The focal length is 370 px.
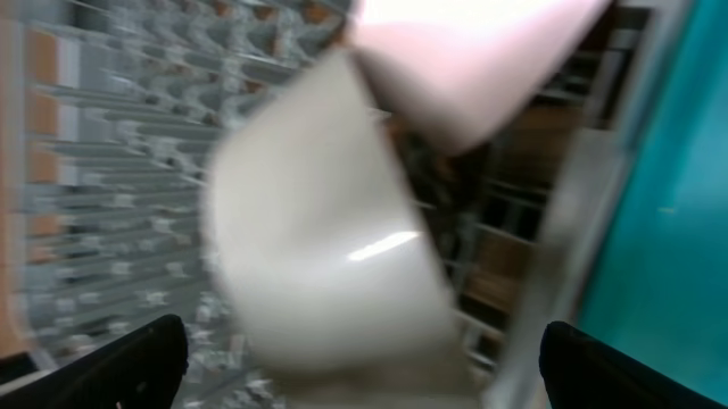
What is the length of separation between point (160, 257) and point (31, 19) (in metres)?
0.251

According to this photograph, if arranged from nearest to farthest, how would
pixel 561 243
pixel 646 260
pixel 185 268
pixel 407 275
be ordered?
pixel 407 275 < pixel 561 243 < pixel 646 260 < pixel 185 268

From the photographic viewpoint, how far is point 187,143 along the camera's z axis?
340 millimetres

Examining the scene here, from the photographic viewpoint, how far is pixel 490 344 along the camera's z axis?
0.655 feet

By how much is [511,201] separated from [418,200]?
2.06 inches

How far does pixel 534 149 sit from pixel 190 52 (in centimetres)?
29.8

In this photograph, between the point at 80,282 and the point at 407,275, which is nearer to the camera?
the point at 407,275

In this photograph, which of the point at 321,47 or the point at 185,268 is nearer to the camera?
the point at 321,47

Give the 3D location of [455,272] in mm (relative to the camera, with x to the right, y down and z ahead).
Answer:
(51, 38, 209)

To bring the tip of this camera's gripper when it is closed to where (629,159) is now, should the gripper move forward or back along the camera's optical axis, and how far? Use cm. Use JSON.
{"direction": "forward", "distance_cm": 6.4}

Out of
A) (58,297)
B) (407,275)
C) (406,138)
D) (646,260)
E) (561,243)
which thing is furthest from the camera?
(58,297)

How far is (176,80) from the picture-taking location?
340 millimetres

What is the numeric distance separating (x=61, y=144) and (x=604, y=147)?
18.93 inches

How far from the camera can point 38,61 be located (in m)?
0.355

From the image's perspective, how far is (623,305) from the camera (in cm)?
17.6

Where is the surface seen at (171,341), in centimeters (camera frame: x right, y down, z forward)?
(-4.7, 3.3, 8.8)

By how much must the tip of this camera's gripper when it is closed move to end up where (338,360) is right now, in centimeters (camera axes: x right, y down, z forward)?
(-0.5, 0.3, -0.9)

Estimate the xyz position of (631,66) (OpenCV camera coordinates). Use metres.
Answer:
(0.064, -0.033, 0.088)

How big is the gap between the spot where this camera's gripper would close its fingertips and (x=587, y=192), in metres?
0.070

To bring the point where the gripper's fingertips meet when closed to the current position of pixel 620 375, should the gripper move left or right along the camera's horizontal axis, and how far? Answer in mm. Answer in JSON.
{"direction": "right", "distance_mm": 48}

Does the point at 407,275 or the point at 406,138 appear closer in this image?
the point at 407,275

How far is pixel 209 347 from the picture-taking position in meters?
0.349

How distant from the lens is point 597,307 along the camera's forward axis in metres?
0.174

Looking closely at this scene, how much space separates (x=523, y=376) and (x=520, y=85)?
0.275ft

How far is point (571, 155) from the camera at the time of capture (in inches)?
3.83

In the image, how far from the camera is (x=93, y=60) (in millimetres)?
384

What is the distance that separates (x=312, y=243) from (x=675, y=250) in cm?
17.2
